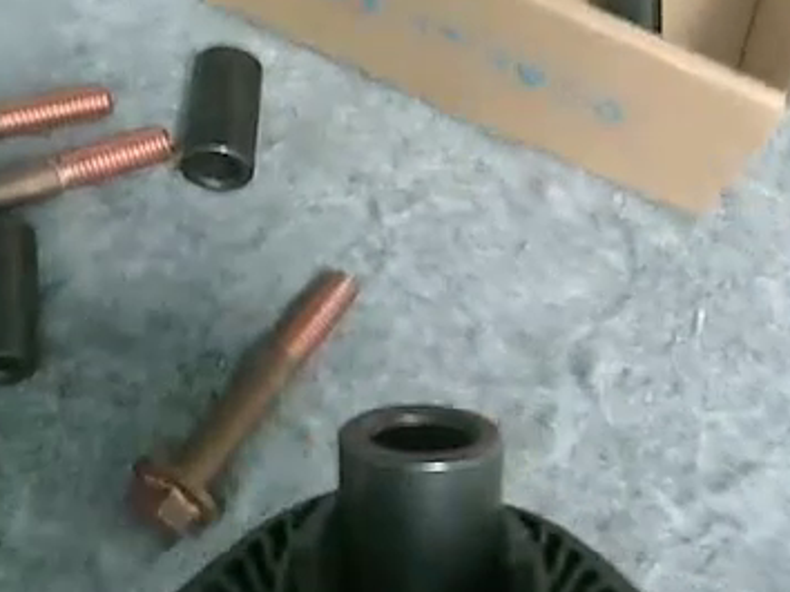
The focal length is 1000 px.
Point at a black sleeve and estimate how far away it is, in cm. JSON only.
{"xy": [425, 474], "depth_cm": 11.1}
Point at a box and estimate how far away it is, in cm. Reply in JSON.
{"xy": [467, 7], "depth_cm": 24.3}
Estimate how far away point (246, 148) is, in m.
0.243
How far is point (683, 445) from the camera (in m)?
0.250
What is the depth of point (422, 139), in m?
0.273
